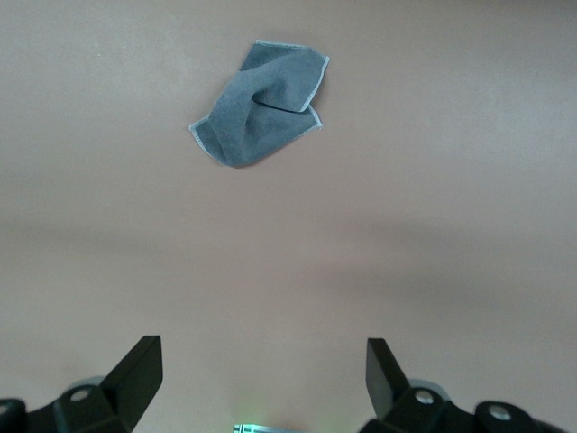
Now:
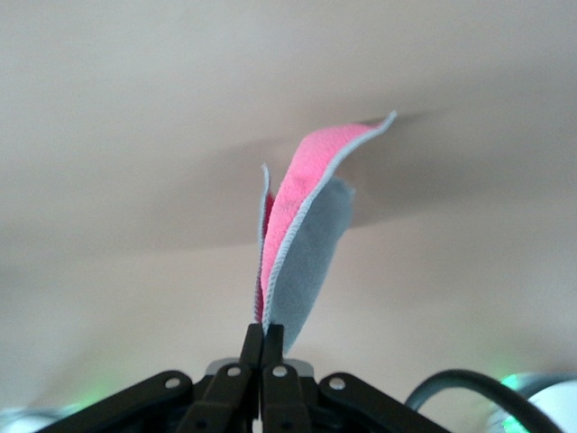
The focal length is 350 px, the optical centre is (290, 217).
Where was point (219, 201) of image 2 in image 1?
[16, 192]
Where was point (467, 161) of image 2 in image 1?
[214, 220]
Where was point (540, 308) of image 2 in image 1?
[263, 361]
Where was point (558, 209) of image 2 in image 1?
[277, 278]
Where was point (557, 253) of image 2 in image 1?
[276, 315]
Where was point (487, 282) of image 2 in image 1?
[223, 327]
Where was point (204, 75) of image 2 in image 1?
[29, 93]
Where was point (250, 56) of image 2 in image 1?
[68, 92]
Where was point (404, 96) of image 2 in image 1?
[173, 157]
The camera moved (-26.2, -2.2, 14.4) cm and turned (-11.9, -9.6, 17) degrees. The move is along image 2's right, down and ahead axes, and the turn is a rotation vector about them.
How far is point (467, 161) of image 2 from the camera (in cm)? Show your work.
Match in image 1: (214, 220)
Lens distortion: small
Corrected for the turn = (214, 220) rotated by (11.9, 9.6, -17) degrees = (266, 162)
Disparity in x = 266 − 467 = -201 px
Pixels from centre = 266 − 290 = -24 px
Depth = (focal length × move right − pixels from centre × move ahead) / disparity = (350 × (-26.2) − (-24) × 14.4) / (-201) = (-9170 − (-345.6)) / (-201) = -8824.4 / (-201) = 43.9 cm
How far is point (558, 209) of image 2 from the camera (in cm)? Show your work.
Match in image 1: (277, 278)
Lens distortion: small
Corrected for the turn = (277, 278) rotated by (11.9, 9.6, -17) degrees = (343, 198)
Disparity in x = 343 − 558 = -215 px
Pixels from centre = 343 − 290 = 53 px
Depth = (focal length × move right − pixels from centre × move ahead) / disparity = (350 × (-26.2) − 53 × 14.4) / (-215) = (-9170 − 763.2) / (-215) = -9933.2 / (-215) = 46.2 cm
